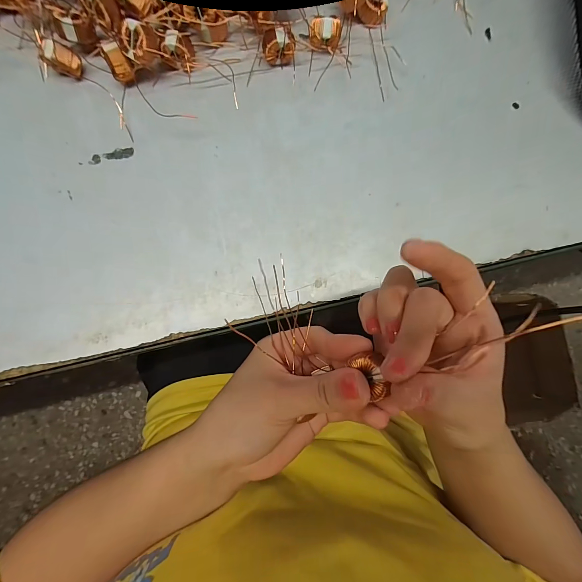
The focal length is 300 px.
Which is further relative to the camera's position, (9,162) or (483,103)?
(483,103)

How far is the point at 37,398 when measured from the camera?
34.80 inches

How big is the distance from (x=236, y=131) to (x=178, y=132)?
0.149 ft

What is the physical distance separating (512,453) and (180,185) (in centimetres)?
30.5

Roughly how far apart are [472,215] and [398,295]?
0.457ft

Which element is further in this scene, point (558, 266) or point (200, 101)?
point (558, 266)

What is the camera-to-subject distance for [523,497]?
0.669 ft

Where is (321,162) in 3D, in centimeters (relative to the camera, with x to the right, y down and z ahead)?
(2.4, -10.4, 24.0)

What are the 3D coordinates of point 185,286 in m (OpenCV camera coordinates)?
(-0.079, -0.003, 0.221)

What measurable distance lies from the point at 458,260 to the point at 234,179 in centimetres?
17.2

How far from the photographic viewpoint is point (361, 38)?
255mm

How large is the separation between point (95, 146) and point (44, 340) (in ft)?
0.490

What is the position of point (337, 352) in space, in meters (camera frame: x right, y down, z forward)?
(0.026, 0.035, 0.169)

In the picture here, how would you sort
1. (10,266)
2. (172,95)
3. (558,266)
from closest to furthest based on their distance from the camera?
(10,266) → (172,95) → (558,266)

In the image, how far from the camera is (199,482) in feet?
0.577

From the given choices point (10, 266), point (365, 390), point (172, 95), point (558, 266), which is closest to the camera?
point (365, 390)

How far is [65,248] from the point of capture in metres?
0.220

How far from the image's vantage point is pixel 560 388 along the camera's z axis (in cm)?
67.8

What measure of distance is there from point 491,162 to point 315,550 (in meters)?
0.314

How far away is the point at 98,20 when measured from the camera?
209mm

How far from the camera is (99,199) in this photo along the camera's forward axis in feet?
0.742

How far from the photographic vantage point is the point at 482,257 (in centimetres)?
23.8

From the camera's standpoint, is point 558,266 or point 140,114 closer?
point 140,114
